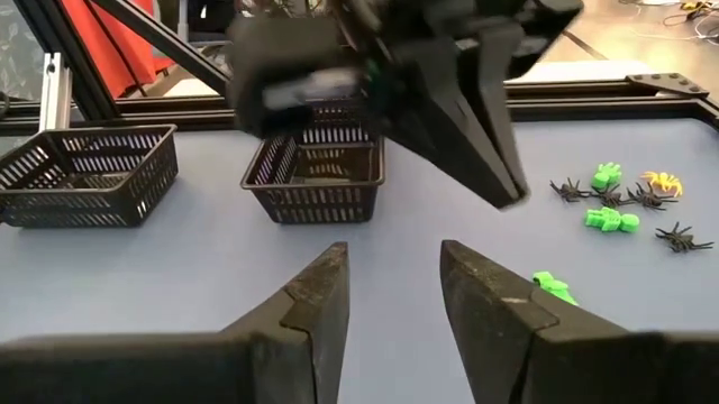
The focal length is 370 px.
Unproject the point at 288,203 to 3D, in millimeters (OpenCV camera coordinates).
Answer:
(-57, 2, 295)

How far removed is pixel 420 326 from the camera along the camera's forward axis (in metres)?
0.237

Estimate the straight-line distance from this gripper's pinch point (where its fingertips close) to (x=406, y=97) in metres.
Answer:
0.087

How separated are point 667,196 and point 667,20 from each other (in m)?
4.043

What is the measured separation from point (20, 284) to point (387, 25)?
34.4cm

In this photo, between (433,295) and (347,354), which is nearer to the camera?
(347,354)

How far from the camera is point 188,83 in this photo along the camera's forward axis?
23.81 inches

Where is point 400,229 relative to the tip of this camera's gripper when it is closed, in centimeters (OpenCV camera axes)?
(2.5, 0.5, 19.8)

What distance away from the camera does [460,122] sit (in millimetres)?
160

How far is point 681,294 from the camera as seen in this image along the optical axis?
0.787ft

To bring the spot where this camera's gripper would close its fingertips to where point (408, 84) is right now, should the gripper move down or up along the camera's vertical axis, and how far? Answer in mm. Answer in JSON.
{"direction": "up", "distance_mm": 70}

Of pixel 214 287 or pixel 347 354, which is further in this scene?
pixel 214 287

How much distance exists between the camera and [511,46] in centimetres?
17.1

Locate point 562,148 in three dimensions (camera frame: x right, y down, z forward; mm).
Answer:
(213, -55, 380)

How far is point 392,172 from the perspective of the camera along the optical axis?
1.222 ft

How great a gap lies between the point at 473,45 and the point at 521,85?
343mm

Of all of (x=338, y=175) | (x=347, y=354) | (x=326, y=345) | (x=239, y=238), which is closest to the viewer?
(x=326, y=345)

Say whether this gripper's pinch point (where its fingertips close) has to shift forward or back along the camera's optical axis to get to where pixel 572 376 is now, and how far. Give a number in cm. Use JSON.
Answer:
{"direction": "back", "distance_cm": 5.9}

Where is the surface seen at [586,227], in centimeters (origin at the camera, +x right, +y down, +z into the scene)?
(18.5, 2.1, 29.4)

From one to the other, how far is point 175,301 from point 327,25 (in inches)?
8.79

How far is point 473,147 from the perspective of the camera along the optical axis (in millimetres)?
161

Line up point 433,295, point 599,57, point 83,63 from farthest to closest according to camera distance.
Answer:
point 599,57, point 83,63, point 433,295

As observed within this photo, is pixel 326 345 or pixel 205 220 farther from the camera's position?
pixel 205 220

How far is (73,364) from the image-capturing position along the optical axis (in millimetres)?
35

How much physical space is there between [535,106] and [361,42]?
33.5 cm

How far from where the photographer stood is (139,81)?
2600 mm
